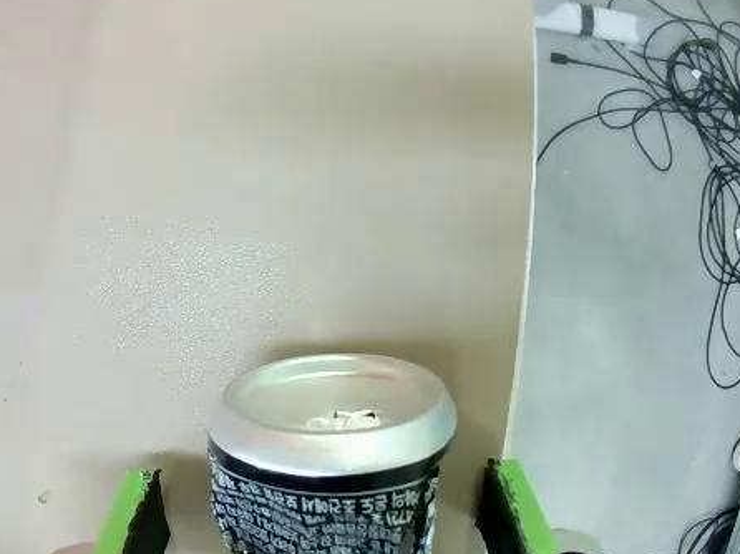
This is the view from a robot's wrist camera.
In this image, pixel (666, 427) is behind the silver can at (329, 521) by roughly 0.968 m.
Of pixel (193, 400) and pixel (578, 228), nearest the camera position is pixel (193, 400).
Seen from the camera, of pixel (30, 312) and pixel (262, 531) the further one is pixel (30, 312).
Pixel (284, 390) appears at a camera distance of 0.125 m.
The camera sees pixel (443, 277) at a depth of 0.149 m.
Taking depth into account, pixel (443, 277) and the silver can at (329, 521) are 0.070 m apart.
